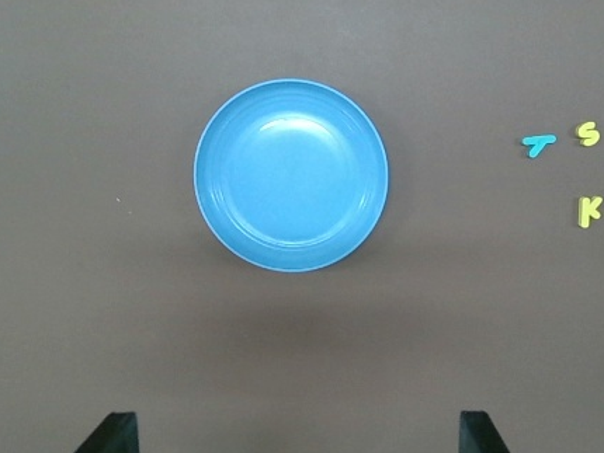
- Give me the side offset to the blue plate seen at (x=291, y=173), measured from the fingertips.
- 3.5 cm to the left, roughly.
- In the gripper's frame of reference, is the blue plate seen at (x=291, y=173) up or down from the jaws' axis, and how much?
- It's 7.3 cm up in the gripper's frame.
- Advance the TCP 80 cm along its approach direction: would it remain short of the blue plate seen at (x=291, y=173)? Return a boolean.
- false
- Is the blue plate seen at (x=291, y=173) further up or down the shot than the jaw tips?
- The blue plate seen at (x=291, y=173) is further up in the shot.
